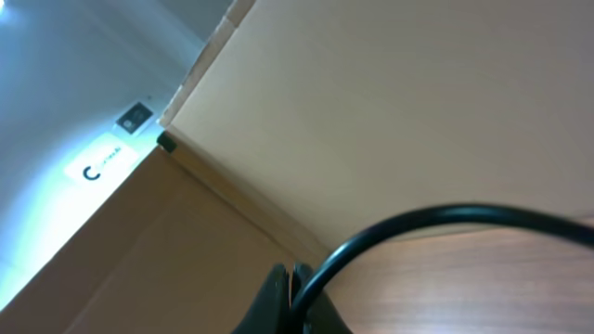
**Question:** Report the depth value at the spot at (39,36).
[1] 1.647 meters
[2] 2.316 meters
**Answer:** 1

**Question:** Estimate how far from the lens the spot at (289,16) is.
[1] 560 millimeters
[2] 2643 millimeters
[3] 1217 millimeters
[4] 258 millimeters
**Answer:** 1

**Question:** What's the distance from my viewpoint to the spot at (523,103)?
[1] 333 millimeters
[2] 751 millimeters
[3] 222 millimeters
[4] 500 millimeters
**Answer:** 4

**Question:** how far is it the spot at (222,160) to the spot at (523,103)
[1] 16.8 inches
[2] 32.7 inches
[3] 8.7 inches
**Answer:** 2

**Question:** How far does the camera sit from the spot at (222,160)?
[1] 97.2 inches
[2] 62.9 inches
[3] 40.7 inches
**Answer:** 3

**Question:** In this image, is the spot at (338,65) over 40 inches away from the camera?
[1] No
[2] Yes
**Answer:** 1

